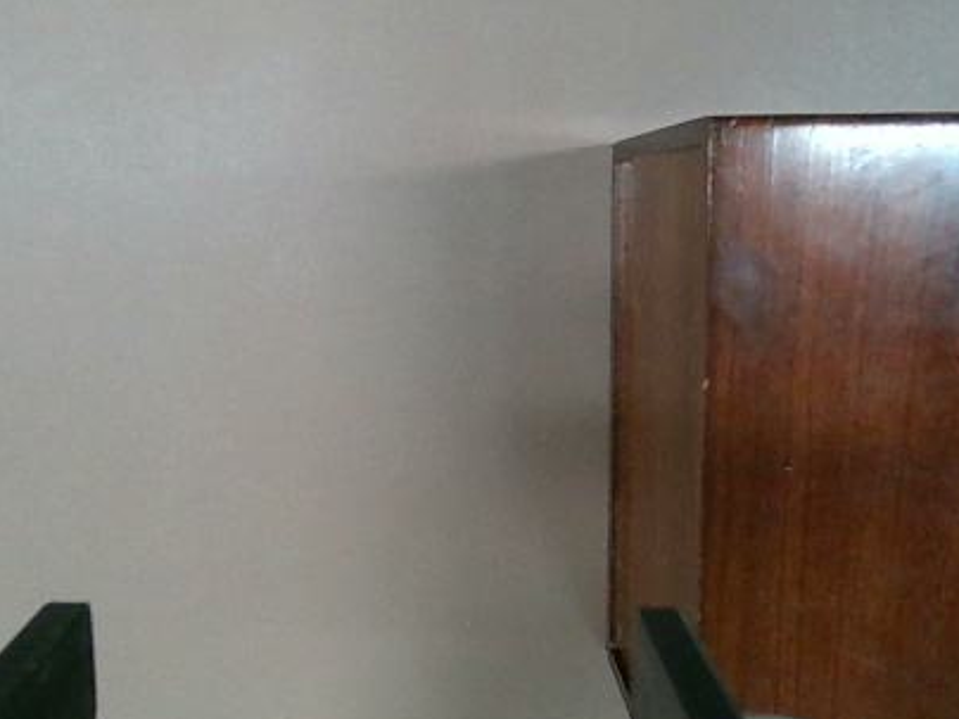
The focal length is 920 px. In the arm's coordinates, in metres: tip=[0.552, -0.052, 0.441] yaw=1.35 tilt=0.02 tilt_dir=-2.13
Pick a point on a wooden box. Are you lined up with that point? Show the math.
Wooden box: pixel (896, 323)
Spot straight below the gripper: (419, 348)
Error right in the picture ≈ 0.209 m
Error up in the picture ≈ 0.033 m
Picture right, in the arm's axes = (cos(yaw), sin(yaw)) = (cos(1.35), sin(1.35)) = (0.219, 0.976)
Picture up, in the arm's axes = (-sin(yaw), cos(yaw)) = (-0.976, 0.219)
Move = error right × picture right + error up × picture up = 0.209 × (0.219, 0.976) + 0.033 × (-0.976, 0.219) = (0.014, 0.211) m
New position = tip + move = (0.552, -0.052) + (0.014, 0.211) = (0.566, 0.159) m
Length of the move = √(0.014² + 0.211²) = 0.211 m
Lined up (within 0.02 m)? 0.211 ≥ 0.02, so no
